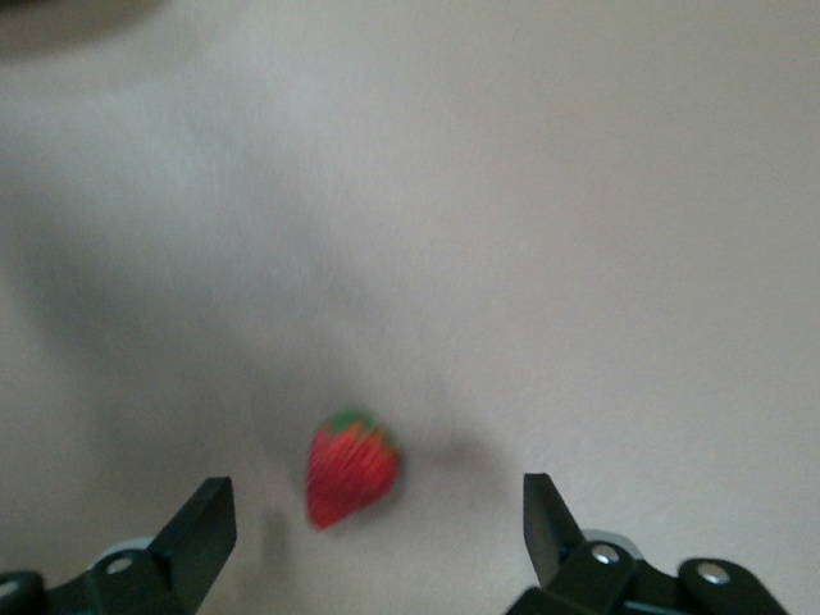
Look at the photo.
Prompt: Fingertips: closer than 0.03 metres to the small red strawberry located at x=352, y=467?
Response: Yes.

